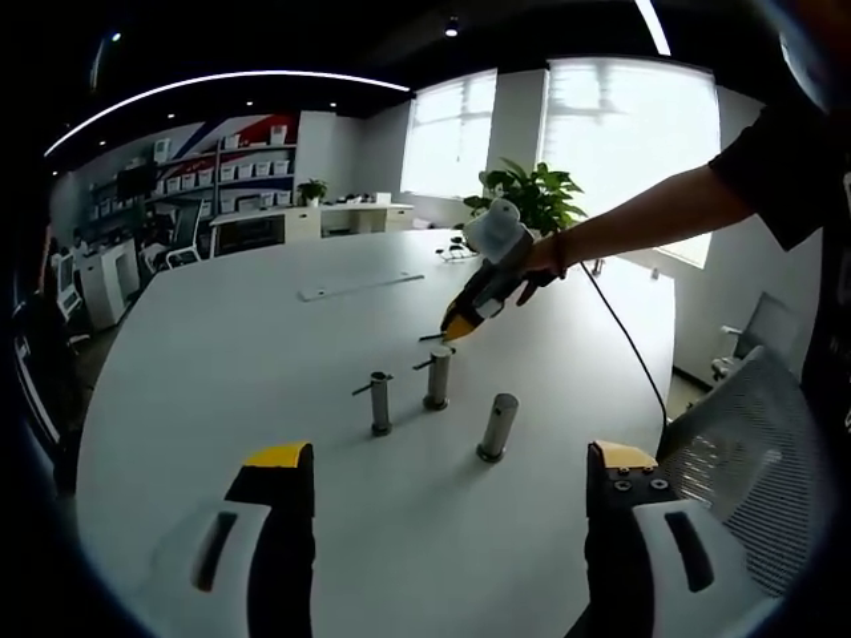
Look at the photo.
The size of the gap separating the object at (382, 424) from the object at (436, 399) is 1.9 inches.
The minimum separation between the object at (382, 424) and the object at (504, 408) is 3.1 inches.
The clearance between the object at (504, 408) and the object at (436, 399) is 2.4 inches.
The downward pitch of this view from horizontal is 26°.
